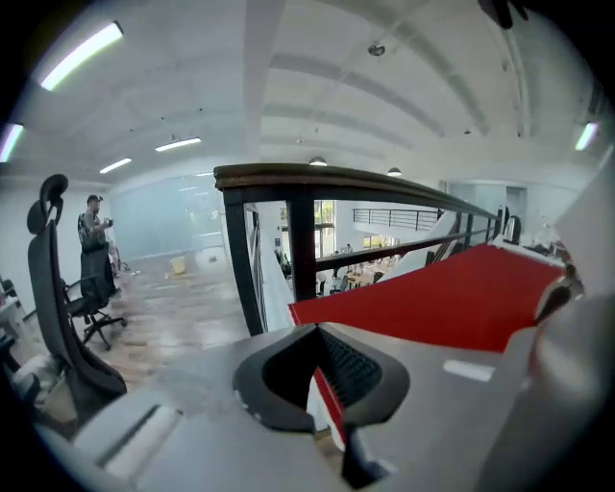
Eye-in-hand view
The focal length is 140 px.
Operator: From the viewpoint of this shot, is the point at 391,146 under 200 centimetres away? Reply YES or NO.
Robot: NO
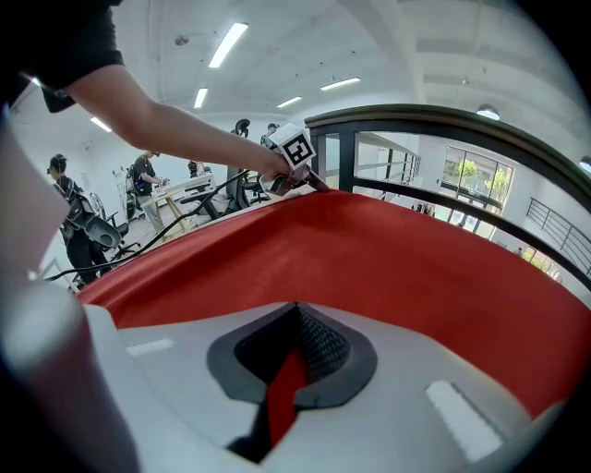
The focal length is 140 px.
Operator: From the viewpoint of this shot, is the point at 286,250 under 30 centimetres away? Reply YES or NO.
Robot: YES
